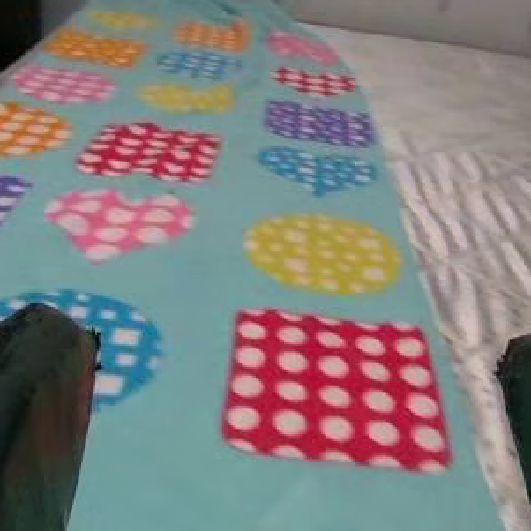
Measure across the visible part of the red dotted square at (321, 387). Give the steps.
Real size ≈ 13.6 cm
Edges: (230, 378), (440, 400)
Size in pixels = sqrt((440 - 230)^2 + (400 - 378)^2) = 211 px
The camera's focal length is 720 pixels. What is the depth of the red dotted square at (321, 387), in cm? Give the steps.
Depth = focal length * real size / size in pixels = 720 * 13.6 / 211 = 46.4 cm
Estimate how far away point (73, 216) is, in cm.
61.0
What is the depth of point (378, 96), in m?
1.022
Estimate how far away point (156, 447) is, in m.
0.399
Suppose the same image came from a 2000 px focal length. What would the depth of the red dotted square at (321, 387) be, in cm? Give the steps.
Depth = focal length * real size / size in pixels = 2000 * 13.6 / 211 = 128.9 cm
